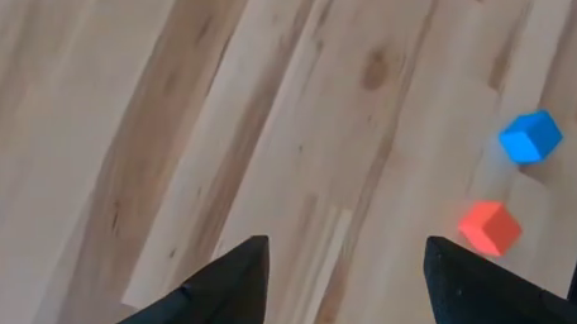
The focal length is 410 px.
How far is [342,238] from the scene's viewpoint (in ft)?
0.998

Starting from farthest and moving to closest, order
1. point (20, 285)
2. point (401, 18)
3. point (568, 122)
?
point (568, 122) → point (401, 18) → point (20, 285)

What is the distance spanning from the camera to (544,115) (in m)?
0.317

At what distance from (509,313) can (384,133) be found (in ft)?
0.854

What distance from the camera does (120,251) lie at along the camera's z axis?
26.9cm

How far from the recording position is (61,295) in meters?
0.259

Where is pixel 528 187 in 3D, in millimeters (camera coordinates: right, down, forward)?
(213, 23, 347)

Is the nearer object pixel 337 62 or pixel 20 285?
pixel 20 285

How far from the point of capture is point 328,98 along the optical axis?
30.9 cm

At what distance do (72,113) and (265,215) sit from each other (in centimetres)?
13.9

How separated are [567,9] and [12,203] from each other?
47.2 cm

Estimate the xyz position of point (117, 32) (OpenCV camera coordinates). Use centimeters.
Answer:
(-11.1, -8.4, 27.9)

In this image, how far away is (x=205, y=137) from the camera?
0.287 metres

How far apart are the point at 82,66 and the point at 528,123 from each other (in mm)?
329

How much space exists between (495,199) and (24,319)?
0.354 metres

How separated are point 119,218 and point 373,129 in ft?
0.627

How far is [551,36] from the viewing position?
36.3cm

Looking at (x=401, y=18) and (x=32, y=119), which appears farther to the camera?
(x=401, y=18)

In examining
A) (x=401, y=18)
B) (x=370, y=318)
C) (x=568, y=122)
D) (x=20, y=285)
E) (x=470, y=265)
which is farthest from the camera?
(x=568, y=122)

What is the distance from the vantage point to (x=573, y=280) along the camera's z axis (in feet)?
1.160

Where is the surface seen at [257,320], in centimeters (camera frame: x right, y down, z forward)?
(-0.7, 3.6, 9.1)

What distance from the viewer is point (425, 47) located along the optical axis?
33.1 cm

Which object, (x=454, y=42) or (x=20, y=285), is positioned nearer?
(x=20, y=285)
